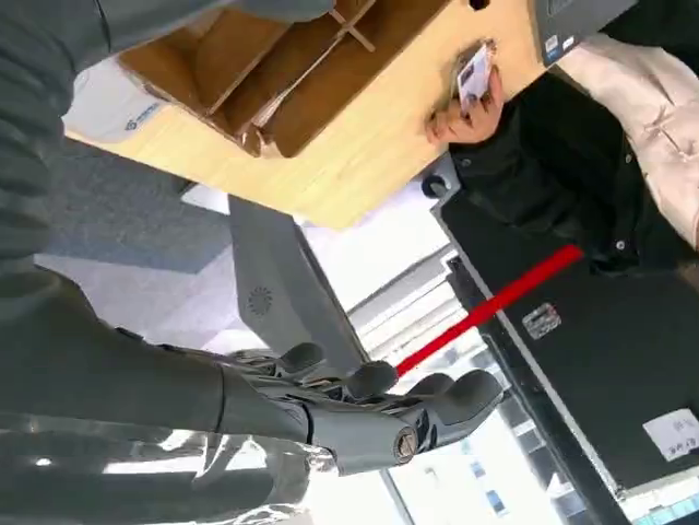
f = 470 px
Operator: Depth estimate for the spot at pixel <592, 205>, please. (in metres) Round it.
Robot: Approximately 0.81 m
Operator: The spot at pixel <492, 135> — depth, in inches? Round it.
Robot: Approximately 25 in
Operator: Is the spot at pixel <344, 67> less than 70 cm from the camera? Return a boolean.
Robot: True
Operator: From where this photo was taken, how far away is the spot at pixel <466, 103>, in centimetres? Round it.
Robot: Approximately 57 cm
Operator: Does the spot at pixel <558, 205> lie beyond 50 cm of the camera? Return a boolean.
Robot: True
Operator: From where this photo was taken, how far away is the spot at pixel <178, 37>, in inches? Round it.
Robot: Approximately 12 in
